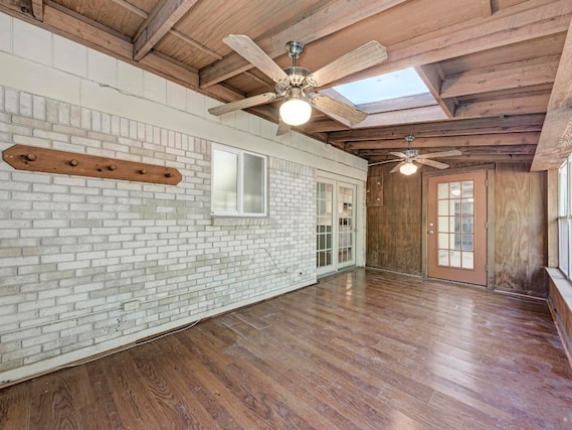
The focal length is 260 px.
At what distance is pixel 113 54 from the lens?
101 inches

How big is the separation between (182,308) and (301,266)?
2217 millimetres

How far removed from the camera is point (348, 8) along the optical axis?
1.79m

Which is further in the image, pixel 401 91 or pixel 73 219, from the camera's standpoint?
pixel 401 91

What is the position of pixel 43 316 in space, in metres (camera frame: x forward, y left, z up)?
(2.22, 2.03, -0.85)

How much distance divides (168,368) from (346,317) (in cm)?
211

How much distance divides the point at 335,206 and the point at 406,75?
125 inches

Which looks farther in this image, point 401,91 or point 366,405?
point 401,91

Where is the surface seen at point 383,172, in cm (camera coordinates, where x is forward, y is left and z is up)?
(632, -241, 104)

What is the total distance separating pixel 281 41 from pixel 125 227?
230 centimetres

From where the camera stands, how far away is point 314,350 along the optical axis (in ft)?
8.34

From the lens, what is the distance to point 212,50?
264cm

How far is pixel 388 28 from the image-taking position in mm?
2045

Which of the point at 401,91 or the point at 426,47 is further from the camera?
the point at 401,91

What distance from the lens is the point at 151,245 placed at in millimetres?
2835

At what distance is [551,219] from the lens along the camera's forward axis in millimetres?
4132

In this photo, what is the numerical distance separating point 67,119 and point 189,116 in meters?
1.17

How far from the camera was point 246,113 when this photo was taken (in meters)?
3.76

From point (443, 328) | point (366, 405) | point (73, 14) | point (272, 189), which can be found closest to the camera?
point (366, 405)

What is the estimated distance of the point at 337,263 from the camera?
5834mm

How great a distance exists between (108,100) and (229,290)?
2577 millimetres

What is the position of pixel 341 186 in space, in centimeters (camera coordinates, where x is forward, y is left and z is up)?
(592, -128, 65)

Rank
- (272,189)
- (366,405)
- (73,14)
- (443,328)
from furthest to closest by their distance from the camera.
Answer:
(272,189), (443,328), (73,14), (366,405)
